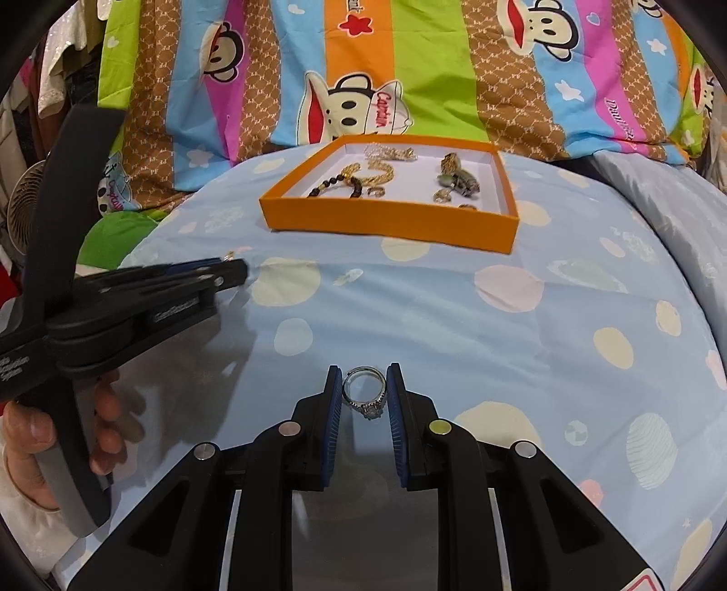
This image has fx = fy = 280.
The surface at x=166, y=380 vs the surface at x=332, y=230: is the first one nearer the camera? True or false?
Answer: True.
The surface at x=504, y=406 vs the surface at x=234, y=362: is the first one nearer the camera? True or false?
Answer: True.
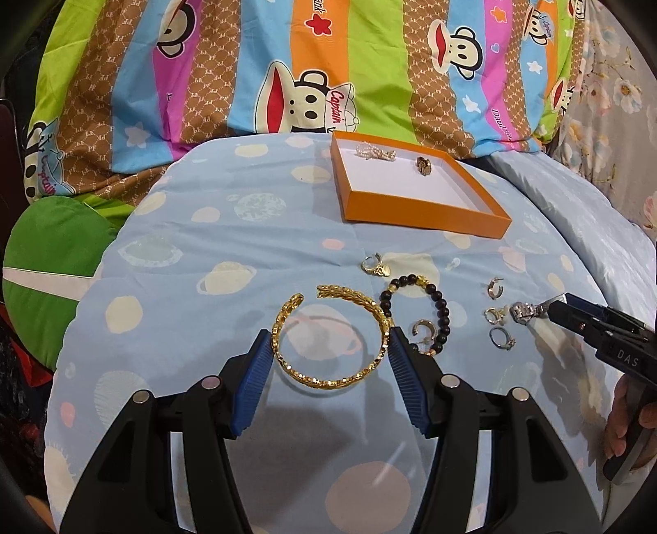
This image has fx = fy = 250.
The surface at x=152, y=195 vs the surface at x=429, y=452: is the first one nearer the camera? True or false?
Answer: False.
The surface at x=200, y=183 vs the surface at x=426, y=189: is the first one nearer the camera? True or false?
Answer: True.
